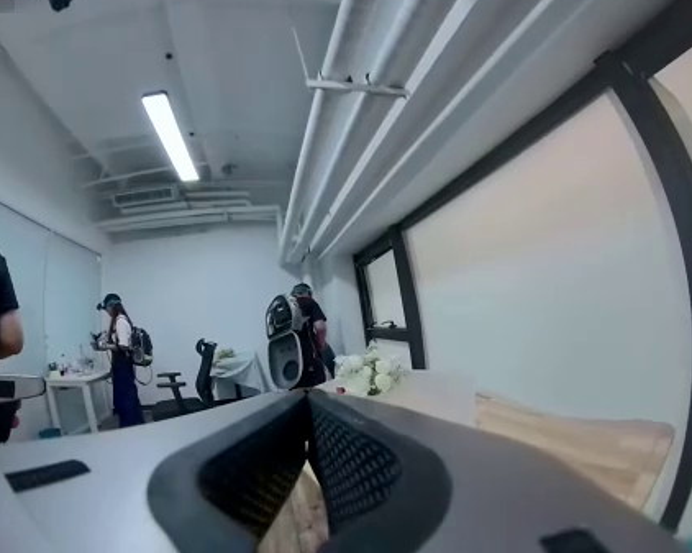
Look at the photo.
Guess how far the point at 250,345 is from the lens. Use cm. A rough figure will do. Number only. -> 302
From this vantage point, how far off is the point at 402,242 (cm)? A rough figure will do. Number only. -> 190
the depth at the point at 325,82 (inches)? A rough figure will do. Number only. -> 30
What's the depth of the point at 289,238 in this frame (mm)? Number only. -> 2434
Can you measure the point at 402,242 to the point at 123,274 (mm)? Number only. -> 3511
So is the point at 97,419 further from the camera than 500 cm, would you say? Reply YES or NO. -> NO
